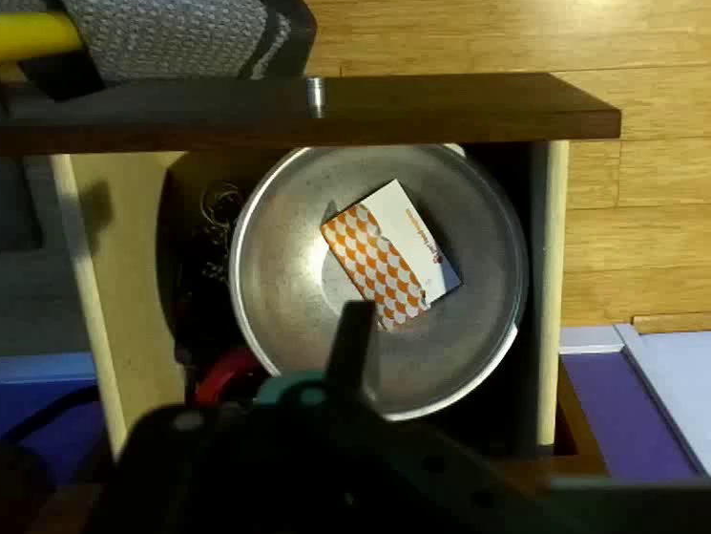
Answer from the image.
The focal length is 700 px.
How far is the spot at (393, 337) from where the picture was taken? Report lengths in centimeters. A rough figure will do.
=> 53 centimeters
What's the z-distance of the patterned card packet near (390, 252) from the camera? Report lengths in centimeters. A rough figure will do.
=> 54 centimeters
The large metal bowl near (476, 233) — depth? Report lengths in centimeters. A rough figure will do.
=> 54 centimeters
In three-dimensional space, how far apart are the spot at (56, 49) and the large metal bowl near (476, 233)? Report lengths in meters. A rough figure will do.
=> 0.92 meters
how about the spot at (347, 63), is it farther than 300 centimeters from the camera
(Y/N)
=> N
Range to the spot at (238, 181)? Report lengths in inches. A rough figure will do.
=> 24 inches
